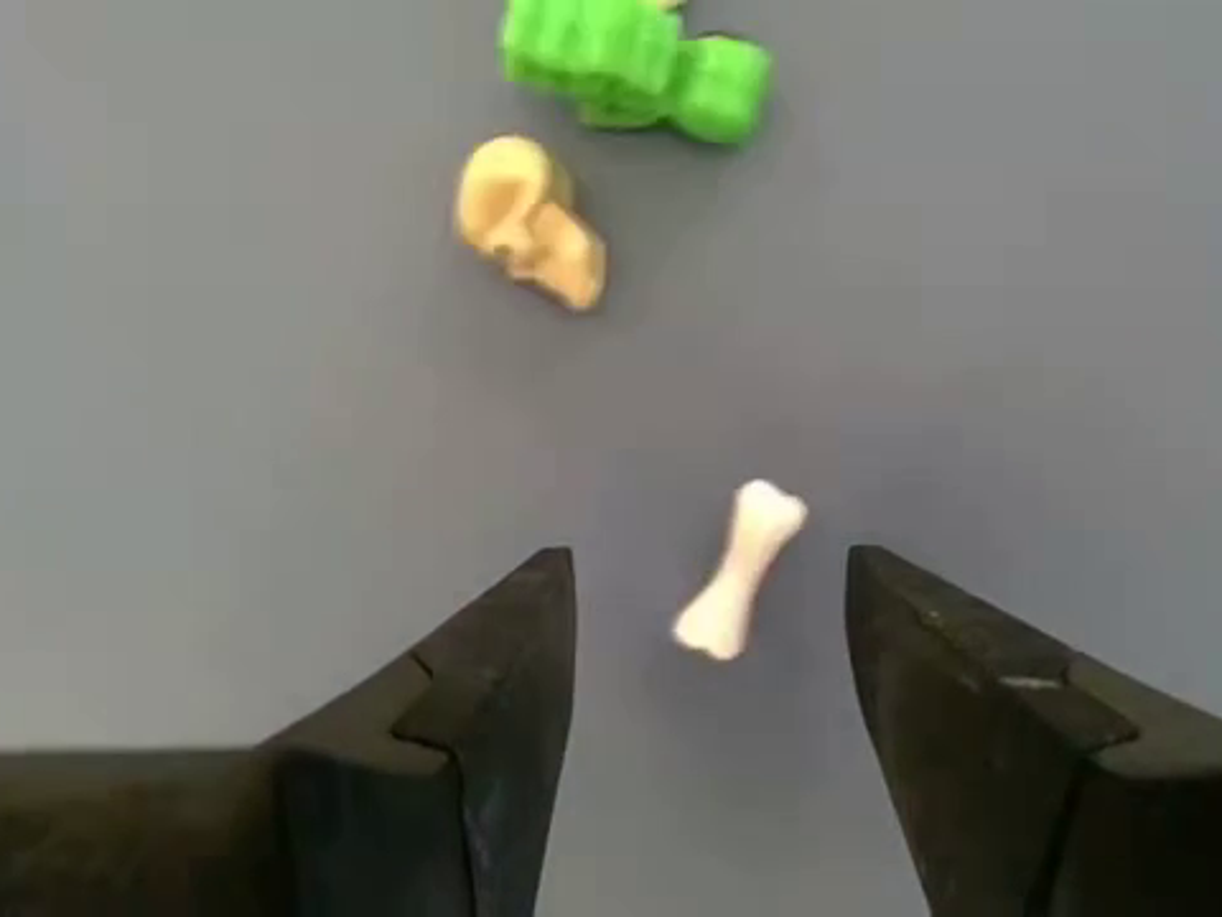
If the white bone and the cream skull got mixed up and traded places, where would the white bone sit relative to the cream skull afterward, left or right?
Left
If the arm must grab whichever item is horizontally nearer the right edge of the image, which does it take, the cream skull or the white bone?
The white bone
In a NumPy image array indexed as img[row, col] with row 0 at the top, is the row index of the cream skull larger than that of the white bone?
No
